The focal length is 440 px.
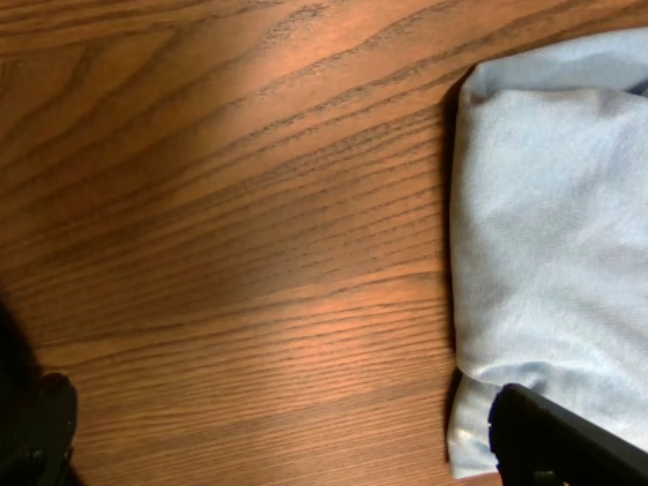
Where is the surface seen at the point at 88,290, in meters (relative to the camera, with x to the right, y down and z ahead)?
(-0.107, 0.022, 0.190)

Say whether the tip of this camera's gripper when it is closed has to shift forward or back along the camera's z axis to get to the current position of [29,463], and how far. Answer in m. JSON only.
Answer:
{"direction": "back", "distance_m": 0.019}

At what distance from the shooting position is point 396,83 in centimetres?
18.3

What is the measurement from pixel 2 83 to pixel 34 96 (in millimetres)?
12

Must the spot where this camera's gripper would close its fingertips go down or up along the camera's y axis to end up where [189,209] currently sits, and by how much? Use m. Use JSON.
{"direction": "up", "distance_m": 0.048}

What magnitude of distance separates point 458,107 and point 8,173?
185 mm

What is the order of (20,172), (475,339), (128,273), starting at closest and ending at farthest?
(20,172) < (128,273) < (475,339)

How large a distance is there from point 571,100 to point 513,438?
140 mm

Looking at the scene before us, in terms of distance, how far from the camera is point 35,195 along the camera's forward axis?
17.0 centimetres

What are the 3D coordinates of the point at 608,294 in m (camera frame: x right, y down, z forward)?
(0.128, 0.024, 0.208)

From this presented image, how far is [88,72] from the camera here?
0.158 meters

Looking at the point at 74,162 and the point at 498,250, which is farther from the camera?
the point at 498,250

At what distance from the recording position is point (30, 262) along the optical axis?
0.180m

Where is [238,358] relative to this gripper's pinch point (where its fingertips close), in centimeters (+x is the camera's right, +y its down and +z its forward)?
(-3.4, 2.4, 12.4)

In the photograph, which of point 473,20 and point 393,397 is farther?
point 393,397

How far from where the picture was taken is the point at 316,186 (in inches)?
7.61

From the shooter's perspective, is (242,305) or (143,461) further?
(143,461)

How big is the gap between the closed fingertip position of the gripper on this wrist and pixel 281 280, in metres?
0.114

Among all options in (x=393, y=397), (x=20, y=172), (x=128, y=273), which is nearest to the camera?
(x=20, y=172)

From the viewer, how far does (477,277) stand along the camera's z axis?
0.662 ft

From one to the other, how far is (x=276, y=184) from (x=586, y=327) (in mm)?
157

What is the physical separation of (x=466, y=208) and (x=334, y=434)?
0.484 feet

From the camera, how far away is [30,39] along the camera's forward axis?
0.493 feet

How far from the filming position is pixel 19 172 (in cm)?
16.5

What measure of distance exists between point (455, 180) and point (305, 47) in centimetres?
8.2

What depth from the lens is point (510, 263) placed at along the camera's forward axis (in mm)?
192

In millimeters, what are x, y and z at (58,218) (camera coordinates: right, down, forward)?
(-112, -11, 175)
